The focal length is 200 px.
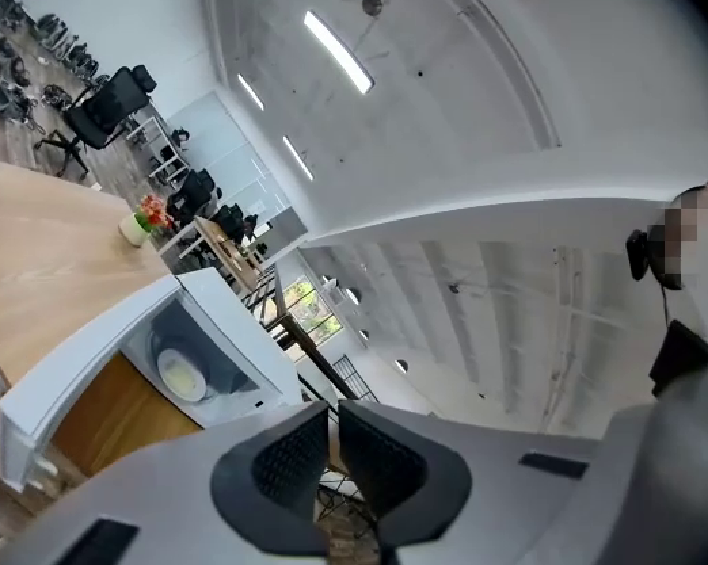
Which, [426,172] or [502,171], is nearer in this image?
[502,171]

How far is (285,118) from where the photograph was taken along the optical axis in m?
4.688

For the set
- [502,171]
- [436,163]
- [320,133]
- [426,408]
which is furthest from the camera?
[426,408]

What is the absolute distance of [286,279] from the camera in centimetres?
658.5

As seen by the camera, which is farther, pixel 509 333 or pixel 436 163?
pixel 509 333

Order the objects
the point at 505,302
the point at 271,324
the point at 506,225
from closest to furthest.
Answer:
the point at 506,225 → the point at 271,324 → the point at 505,302

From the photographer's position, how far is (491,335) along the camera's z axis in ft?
12.511

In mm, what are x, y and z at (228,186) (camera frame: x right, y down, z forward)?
(-3321, -2680, 4715)

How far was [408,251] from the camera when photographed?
4.677 meters

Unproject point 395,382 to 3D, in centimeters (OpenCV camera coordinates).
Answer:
(154.3, 359.2, 685.8)

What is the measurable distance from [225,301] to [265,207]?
18.512 ft

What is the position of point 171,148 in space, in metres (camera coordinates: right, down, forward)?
(-3.960, -3.134, 3.141)

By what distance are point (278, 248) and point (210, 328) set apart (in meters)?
5.911

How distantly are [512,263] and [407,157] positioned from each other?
7.665 feet

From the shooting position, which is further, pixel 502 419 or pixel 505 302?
pixel 502 419

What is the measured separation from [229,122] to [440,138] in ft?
17.869

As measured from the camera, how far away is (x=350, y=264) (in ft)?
24.941

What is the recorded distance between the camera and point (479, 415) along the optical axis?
524.0 centimetres

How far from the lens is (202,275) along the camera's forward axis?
1.545ft

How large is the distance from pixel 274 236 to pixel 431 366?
658.2 cm

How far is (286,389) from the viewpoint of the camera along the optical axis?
494mm

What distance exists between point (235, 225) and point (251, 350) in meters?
2.799

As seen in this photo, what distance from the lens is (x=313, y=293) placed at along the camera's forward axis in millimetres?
6799
